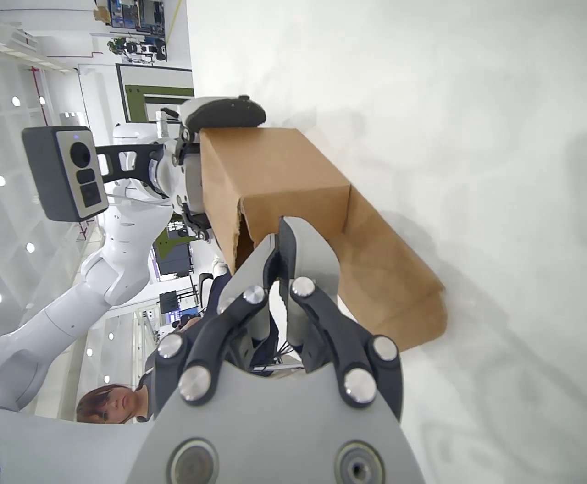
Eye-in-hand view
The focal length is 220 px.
Question: Tell me which of the spot at (107, 206) and the carton at (274, 164) sits nearer to the lens.
Answer: the carton at (274, 164)

Question: Depth to the spot at (88, 145), please.
Answer: 15.9 cm

Question: Quick sanity check: the spot at (281, 105) more than 40 cm out from the camera? Answer yes or no.
Answer: no

Question: Does the spot at (107, 376) appear deeper in the image than the spot at (307, 341)? Answer yes or no.
Answer: yes

Question: I'd like the distance from the camera to the spot at (168, 53).
Answer: 450.4 cm

